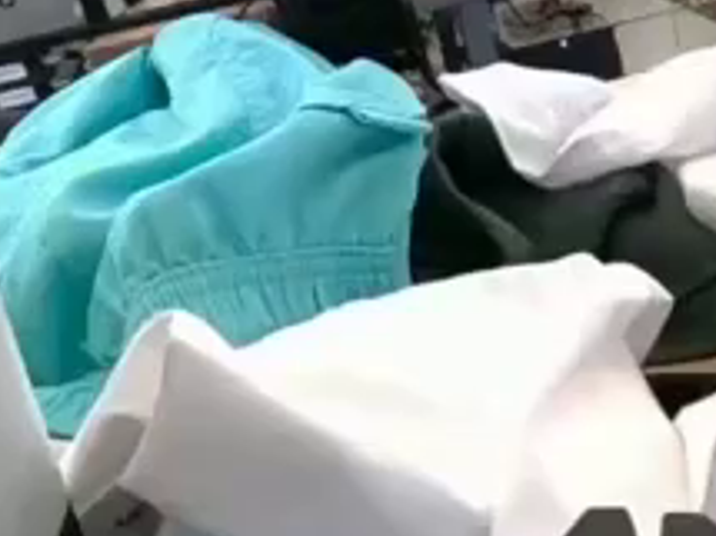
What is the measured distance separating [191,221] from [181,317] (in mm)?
112

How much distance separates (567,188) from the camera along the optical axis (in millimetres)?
537

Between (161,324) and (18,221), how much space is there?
0.618 ft

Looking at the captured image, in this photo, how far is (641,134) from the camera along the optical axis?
53.1 cm

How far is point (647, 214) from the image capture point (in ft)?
1.62

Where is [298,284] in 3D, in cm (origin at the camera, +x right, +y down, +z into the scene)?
(-1.9, 0.6, 39.2)

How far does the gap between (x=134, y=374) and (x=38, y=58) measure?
2292mm

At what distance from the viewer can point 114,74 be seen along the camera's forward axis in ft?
1.80

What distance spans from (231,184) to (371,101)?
0.212 feet

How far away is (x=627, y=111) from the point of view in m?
0.55

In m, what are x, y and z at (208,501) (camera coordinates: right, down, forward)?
(-0.033, 0.053, 0.253)

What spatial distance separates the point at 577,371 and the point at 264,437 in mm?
106

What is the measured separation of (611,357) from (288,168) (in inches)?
5.32

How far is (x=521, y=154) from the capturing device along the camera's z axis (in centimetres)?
54.6

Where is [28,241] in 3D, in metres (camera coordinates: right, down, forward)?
(-0.113, -0.008, 0.409)

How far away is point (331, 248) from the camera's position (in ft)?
1.32

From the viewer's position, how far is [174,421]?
0.829 ft

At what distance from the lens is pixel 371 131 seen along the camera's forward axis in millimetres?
407
